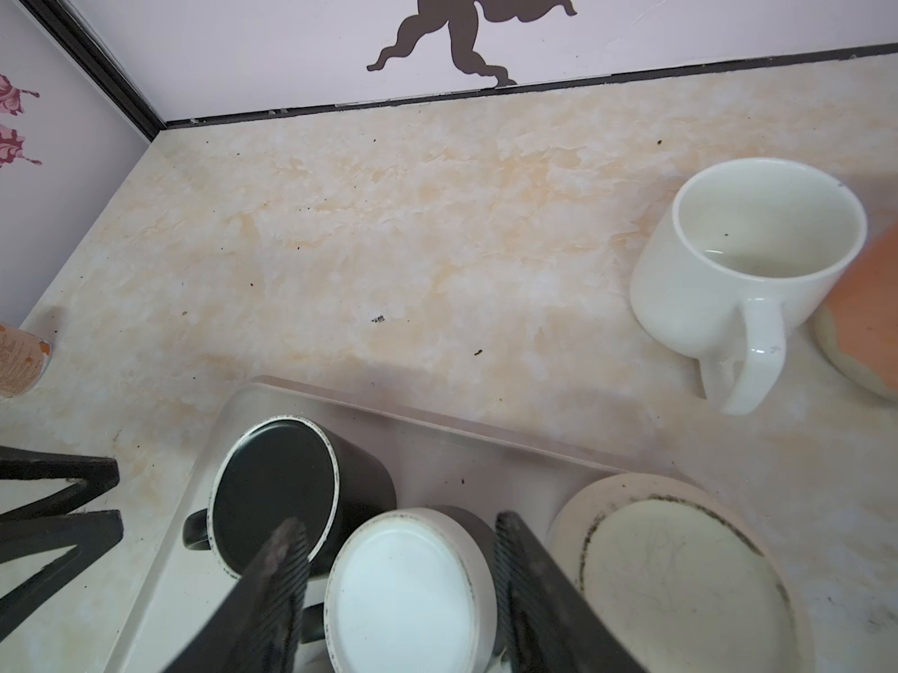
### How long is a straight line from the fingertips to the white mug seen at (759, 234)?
The separation between the fingertips and the white mug seen at (759, 234) measures 31.1 cm.

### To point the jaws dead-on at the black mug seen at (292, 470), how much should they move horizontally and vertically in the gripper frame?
Aligning the claw with the black mug seen at (292, 470) in the gripper's own frame takes 5.5 cm to the left and 7.4 cm down.

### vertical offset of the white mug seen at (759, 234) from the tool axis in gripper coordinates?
For the arm to point straight at the white mug seen at (759, 234), its up/down shift in the end effector's frame is 2.1 cm up.

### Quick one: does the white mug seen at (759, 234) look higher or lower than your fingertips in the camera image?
The white mug seen at (759, 234) is higher in the camera image.

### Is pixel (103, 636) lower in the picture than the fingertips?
Yes.

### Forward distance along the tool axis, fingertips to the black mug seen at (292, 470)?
The forward distance from the fingertips along the gripper's axis to the black mug seen at (292, 470) is 8.8 cm.

